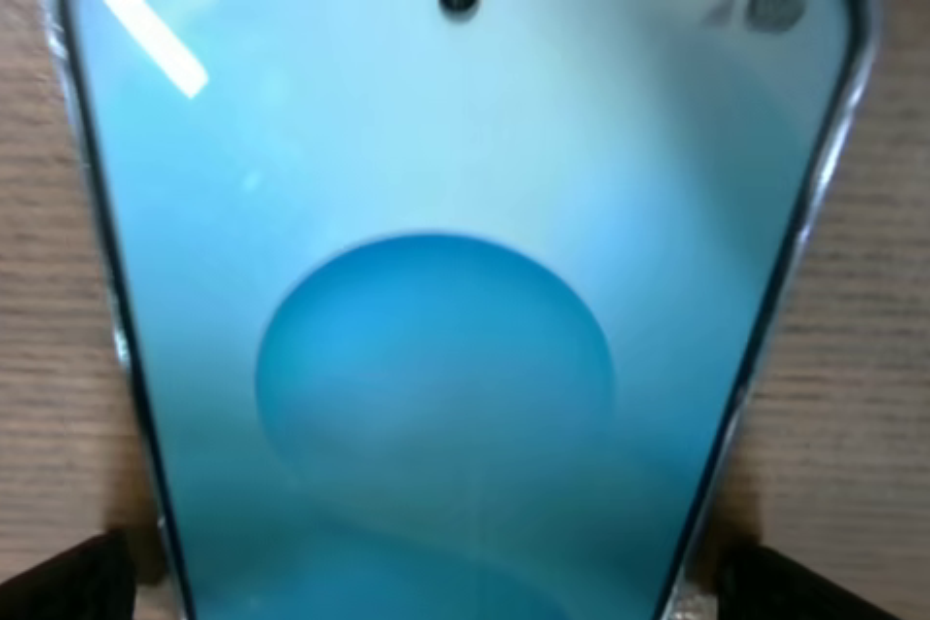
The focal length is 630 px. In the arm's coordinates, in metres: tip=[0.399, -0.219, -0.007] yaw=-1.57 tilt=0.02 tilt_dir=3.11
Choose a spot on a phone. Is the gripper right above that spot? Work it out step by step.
Phone: pixel (457, 203)
Spot straight below the gripper: (431, 574)
Offset right in the picture ≈ 0.002 m
Offset up in the picture ≈ 0.057 m
Picture right, in the arm's axes = (cos(yaw), sin(yaw)) = (cos(-1.57), sin(-1.57)) = (0.001, -1.000)
Picture up, in the arm's axes = (-sin(yaw), cos(yaw)) = (1.000, 0.001)
Move = offset right · picture right + offset up · picture up = 0.002 · (0.001, -1.000) + 0.057 · (1.000, 0.001) = (0.057, -0.002) m
Goal = tip + move = (0.399, -0.219) + (0.057, -0.002) = (0.456, -0.221) m
Length of the move = √(0.057² + (-0.002)²) = 0.057 m
Lined up (within 0.02 m)? 0.057 ≥ 0.02, so no
